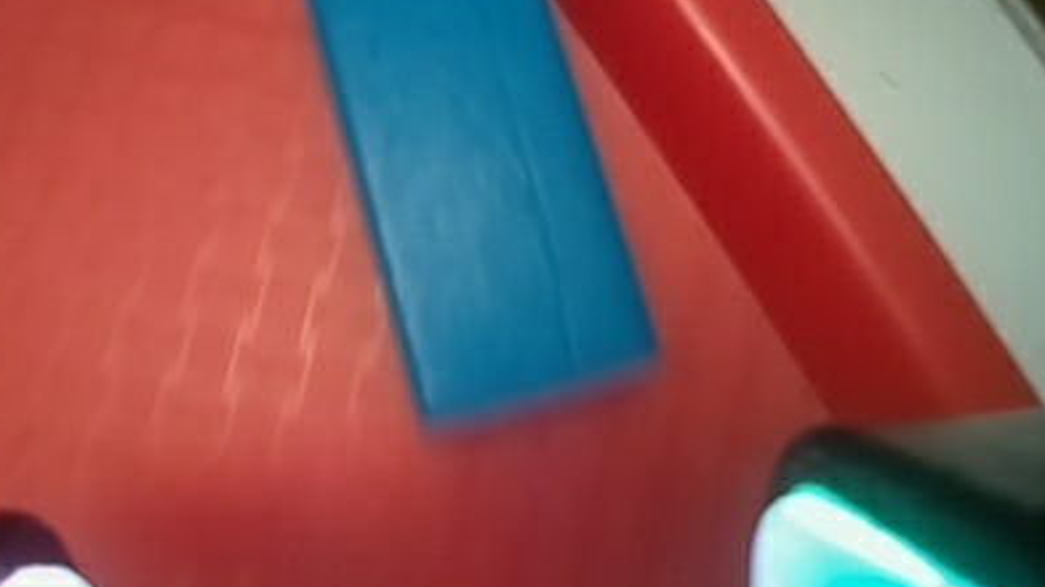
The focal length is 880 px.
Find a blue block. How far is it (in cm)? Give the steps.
Pixel: (494, 230)
Endpoints: (362, 194), (588, 131)
Span in the image = √((588 - 362)² + (194 - 131)²) = 235 px
Actual span ≈ 3.0 cm
Depth = focal length × actual span / span in the image = 880 × 3.0 / 235 = 11.2 cm
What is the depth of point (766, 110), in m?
0.107
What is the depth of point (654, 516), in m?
0.117
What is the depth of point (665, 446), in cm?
11.8
